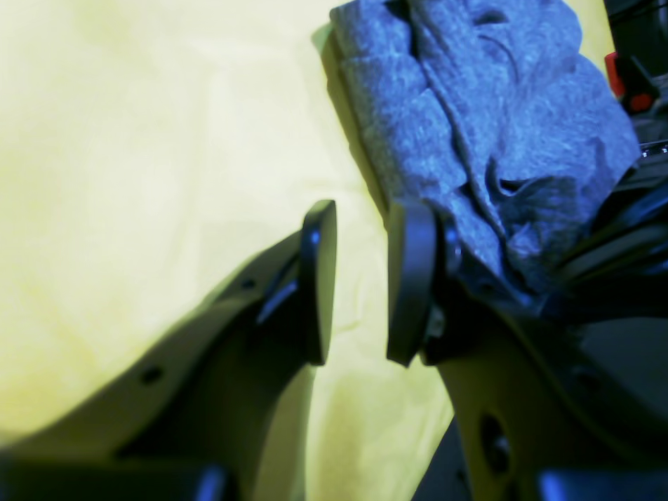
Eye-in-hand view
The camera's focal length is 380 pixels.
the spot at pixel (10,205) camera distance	0.10 m.
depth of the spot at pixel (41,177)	0.11 m.
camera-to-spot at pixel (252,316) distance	0.08 m.
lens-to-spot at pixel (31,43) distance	0.11 m.
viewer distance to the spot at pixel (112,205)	0.12 m.
